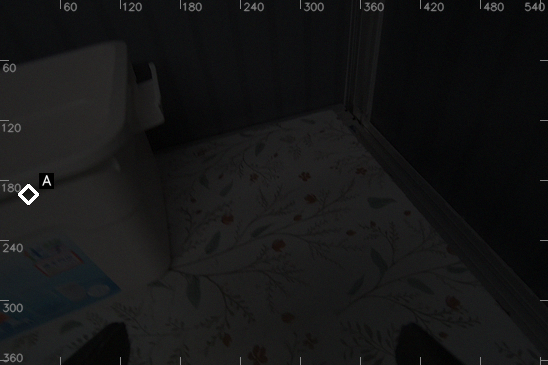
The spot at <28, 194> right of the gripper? No
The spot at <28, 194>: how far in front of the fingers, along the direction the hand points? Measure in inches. About 3.7 in
